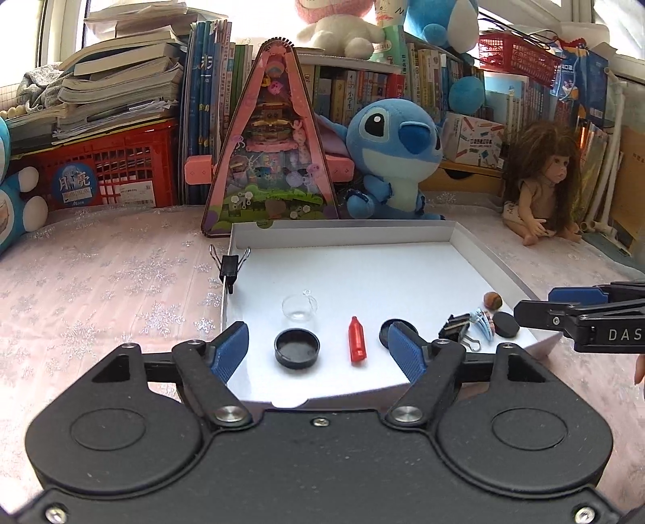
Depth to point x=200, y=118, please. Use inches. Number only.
15.5

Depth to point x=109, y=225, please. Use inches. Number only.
14.2

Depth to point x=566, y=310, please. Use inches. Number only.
5.5

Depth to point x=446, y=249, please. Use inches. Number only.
15.3

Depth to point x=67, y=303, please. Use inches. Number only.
8.9

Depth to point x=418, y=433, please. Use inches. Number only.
2.1

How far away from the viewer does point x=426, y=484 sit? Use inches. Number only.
1.5

